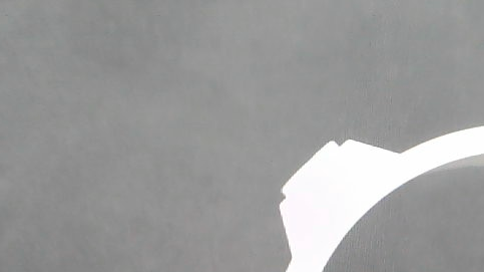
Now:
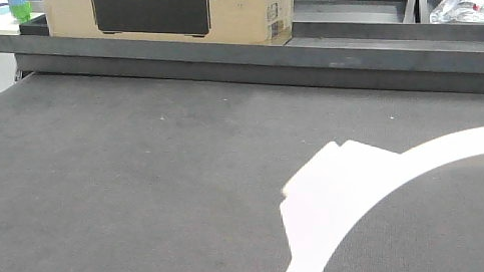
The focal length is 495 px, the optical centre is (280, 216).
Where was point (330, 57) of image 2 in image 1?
out of view
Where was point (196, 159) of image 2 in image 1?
[172, 35]
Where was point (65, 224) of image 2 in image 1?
[20, 131]
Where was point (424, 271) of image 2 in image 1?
[450, 180]
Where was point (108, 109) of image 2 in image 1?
out of view
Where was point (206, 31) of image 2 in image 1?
out of view
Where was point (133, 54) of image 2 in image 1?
out of view
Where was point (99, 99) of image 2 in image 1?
out of view
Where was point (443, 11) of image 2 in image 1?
out of view
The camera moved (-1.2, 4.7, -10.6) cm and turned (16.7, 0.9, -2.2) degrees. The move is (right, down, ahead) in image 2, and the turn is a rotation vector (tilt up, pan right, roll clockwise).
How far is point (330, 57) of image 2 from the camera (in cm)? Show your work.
Match in image 1: out of view, so can't triangulate
Depth ~ 99.3 cm
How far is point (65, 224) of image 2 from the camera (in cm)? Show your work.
Match in image 1: (20, 131)
Lens distortion: small
Corrected for the turn = (20, 131) rotated by (-16.7, -0.9, 2.2) degrees = (13, 266)
Shift in x = 13 - 65 = -52 px
Pixels from centre = 13 - 280 = -267 px
Depth = (focal length * move right - pixels from centre * move ahead) / shift = (495 * (-1.2) - (-267) * (-10.6)) / (-52) = (-594 - 2830.2) / (-52) = -3424.2 / (-52) = 65.8 cm
